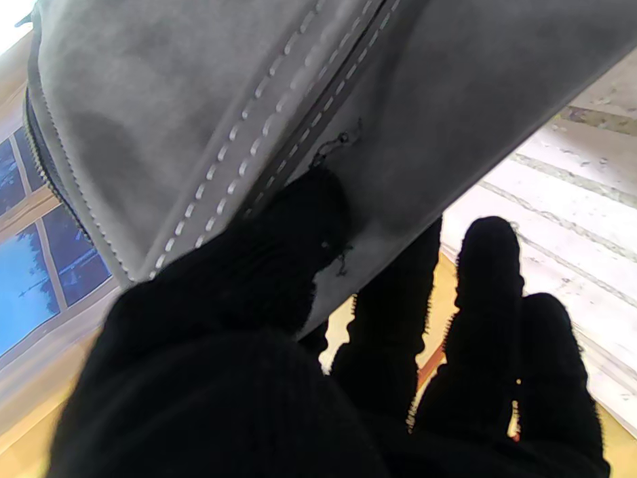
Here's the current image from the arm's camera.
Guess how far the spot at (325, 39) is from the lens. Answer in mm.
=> Maybe 92 millimetres.
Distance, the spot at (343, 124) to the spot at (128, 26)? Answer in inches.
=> About 3.1 inches.
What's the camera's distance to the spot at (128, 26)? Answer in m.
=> I'd estimate 0.123 metres.
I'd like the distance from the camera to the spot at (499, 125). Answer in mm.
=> Around 102 millimetres.
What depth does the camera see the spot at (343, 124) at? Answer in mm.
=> About 109 millimetres from the camera.
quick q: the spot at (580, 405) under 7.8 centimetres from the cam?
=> no
